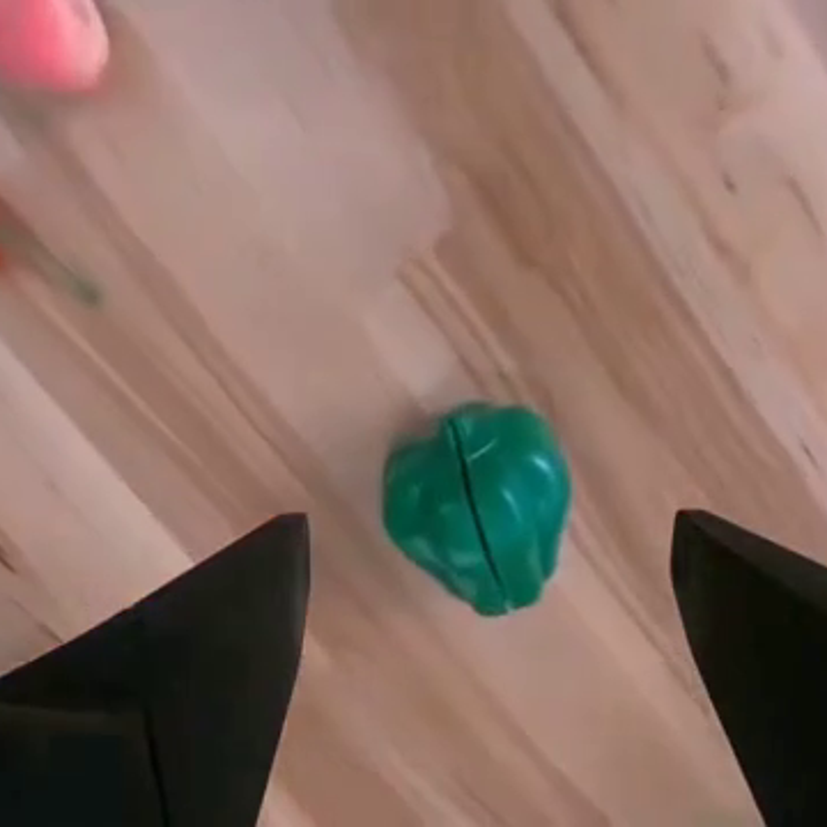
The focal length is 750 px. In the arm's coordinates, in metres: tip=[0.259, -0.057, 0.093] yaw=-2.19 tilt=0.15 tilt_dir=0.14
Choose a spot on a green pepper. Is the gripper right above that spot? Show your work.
Green pepper: pixel (478, 506)
Spot straight below the gripper: (507, 405)
Error right in the image ≈ -0.005 m
Error up in the image ≈ -0.020 m
Image right, in the arm's axes = (cos(yaw), sin(yaw)) = (cos(-2.19), sin(-2.19)) = (-0.580, -0.814)
Image up, in the arm's axes = (-sin(yaw), cos(yaw)) = (0.814, -0.580)
Move = error right × image right + error up × image up = -0.005 × (-0.580, -0.814) + (-0.020) × (0.814, -0.580) = (-0.013, 0.016) m
Goal = tip + move = (0.259, -0.057) + (-0.013, 0.016) = (0.246, -0.041) m
Length of the move = √((-0.013)² + 0.016²) = 0.021 m
Lined up (within 0.02 m)? 0.021 ≥ 0.02, so no
